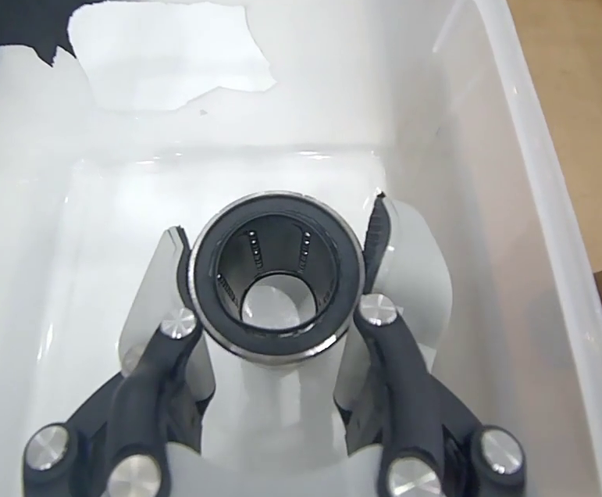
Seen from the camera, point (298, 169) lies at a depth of 196mm.
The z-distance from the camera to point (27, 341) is 163mm.
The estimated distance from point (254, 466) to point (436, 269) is 115mm.
